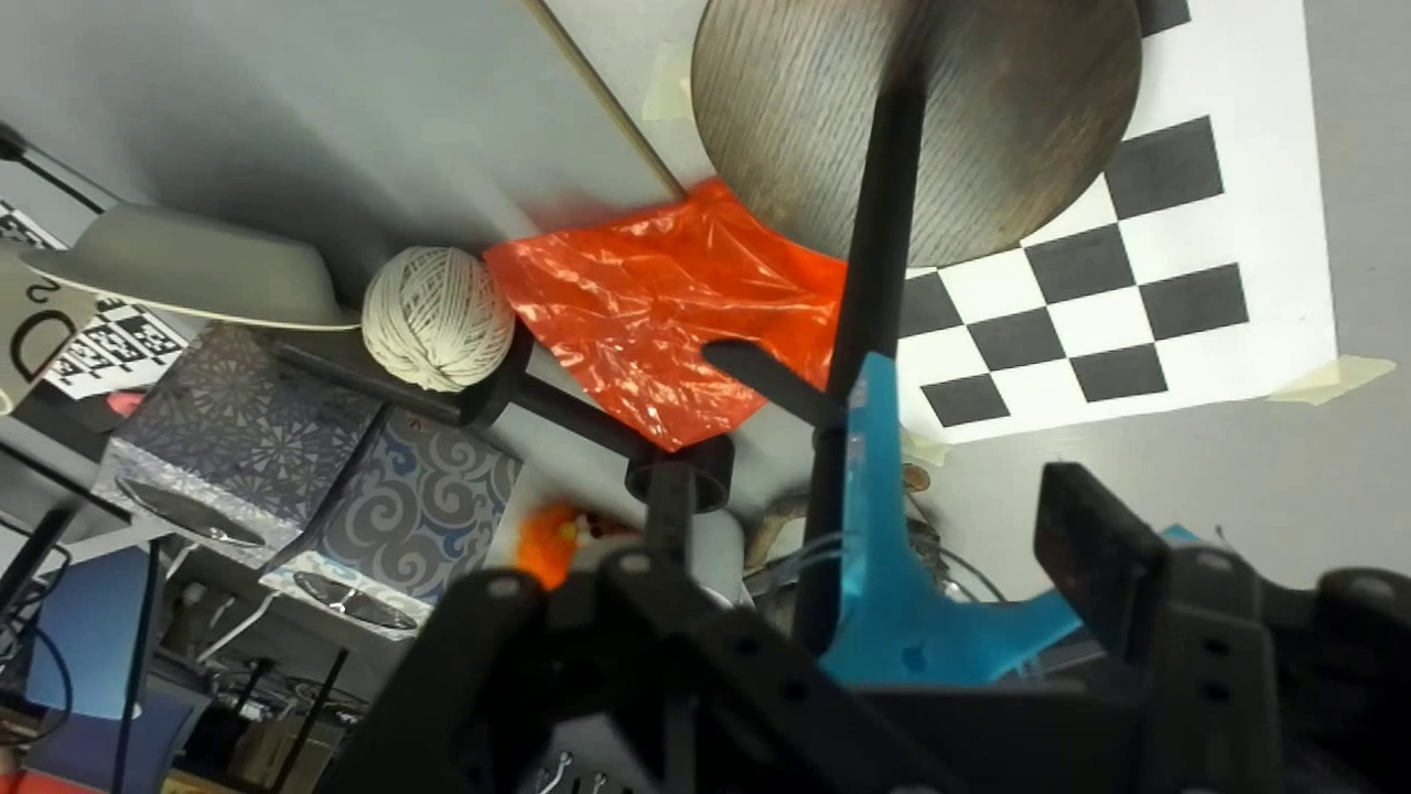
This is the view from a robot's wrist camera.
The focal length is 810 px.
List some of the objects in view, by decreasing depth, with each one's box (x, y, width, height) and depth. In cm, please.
- orange fluffy toy: [515, 504, 120, 85]; 65.0 cm
- black and white checkerboard: [0, 201, 187, 198]; 64.3 cm
- silver patterned box: [260, 408, 261, 231]; 55.9 cm
- silver patterned box: [94, 323, 286, 245]; 47.8 cm
- white twine ball: [362, 247, 153, 144]; 41.6 cm
- orange plastic bag: [484, 180, 361, 271]; 41.2 cm
- gray bowl: [21, 204, 339, 127]; 39.1 cm
- black and white checkerboard: [897, 0, 439, 442]; 35.7 cm
- dark wooden round board: [692, 0, 449, 267]; 30.0 cm

